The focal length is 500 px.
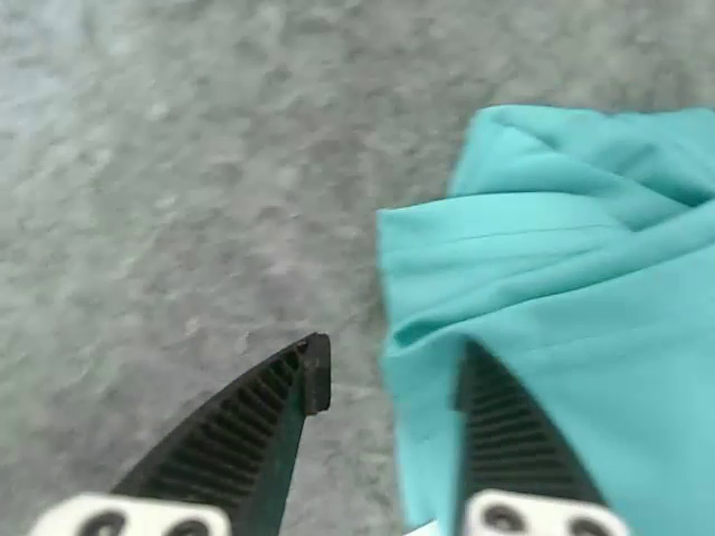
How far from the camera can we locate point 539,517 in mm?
72

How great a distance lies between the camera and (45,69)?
0.133m

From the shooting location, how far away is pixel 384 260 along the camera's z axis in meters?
0.139

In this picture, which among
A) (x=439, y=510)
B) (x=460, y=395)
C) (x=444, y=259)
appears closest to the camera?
(x=460, y=395)

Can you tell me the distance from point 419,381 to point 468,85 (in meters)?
0.083

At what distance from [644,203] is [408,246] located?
0.203 feet

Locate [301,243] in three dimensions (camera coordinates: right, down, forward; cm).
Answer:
(-2.0, -0.7, 14.7)

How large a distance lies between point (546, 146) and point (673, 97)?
1.70 inches

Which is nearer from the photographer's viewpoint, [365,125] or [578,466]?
[578,466]

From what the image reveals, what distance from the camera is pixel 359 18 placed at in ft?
0.434

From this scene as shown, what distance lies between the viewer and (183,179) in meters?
0.141

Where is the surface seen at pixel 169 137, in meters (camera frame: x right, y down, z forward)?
(-0.054, -0.036, 0.139)

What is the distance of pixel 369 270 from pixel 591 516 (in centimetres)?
9.1

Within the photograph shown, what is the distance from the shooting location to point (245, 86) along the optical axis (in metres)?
0.136

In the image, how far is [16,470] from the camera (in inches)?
6.47

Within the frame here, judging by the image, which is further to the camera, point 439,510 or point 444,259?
point 439,510

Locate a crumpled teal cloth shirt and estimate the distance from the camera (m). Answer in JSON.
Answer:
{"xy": [559, 280], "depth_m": 0.134}

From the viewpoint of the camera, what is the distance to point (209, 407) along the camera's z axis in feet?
0.328
